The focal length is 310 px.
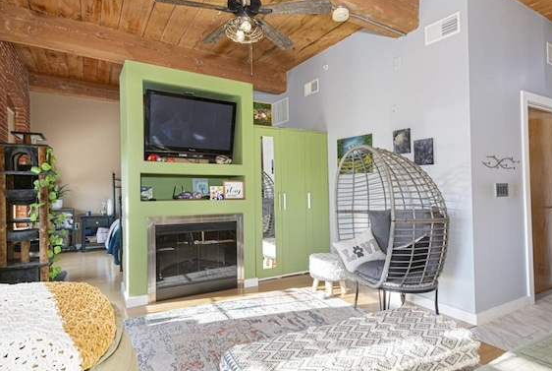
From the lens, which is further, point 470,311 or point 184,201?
point 184,201

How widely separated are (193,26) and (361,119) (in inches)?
90.4

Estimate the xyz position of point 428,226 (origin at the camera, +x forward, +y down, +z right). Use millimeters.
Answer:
(2548, 330, 1216)

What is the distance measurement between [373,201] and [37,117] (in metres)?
6.37

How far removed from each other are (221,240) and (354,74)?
266cm

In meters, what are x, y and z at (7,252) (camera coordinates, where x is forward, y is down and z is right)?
(3.03, 0.66, -2.67)

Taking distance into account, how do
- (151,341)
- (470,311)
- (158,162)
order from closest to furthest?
(151,341) → (470,311) → (158,162)

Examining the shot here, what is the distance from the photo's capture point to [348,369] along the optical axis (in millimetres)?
1366

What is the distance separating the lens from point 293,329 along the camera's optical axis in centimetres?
262

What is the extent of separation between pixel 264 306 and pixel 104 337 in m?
2.38

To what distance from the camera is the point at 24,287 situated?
1115mm

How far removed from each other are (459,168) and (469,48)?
107 centimetres

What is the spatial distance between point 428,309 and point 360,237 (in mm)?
1017

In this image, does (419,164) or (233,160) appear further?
(233,160)

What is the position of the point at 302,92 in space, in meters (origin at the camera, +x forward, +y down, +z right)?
(4.98, -1.47, 0.40)

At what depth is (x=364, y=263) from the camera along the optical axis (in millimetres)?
2719

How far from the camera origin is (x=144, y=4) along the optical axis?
3210mm

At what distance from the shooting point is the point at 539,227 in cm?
358

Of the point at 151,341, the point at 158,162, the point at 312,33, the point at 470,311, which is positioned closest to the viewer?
the point at 151,341

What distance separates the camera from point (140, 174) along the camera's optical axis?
3.49m

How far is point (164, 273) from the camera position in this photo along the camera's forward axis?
135 inches

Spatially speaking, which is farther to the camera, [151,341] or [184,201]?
[184,201]

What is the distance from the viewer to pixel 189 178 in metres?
4.12
